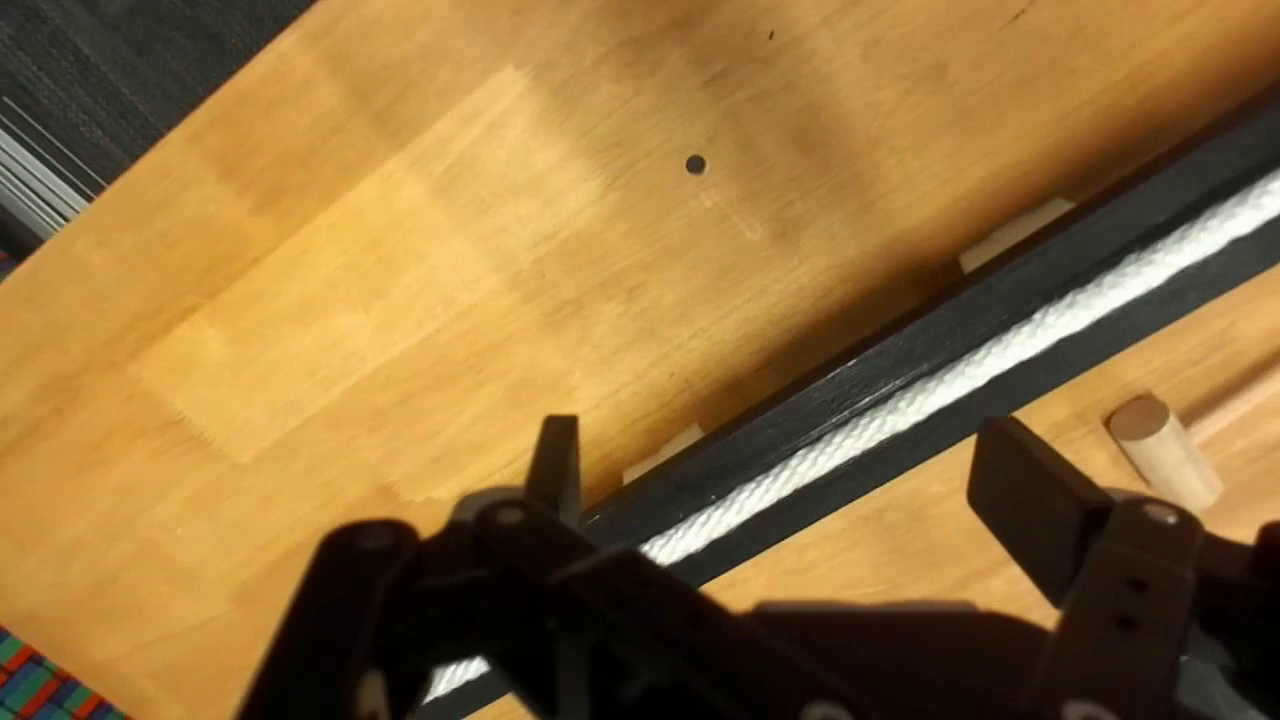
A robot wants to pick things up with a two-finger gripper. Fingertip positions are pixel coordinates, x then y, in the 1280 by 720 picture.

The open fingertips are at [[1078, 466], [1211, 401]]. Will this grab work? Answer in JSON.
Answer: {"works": true}

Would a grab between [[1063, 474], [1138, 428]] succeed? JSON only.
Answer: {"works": false, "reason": "finger_hits_object"}

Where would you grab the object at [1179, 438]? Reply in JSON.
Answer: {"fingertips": [[1111, 474], [1198, 423]]}

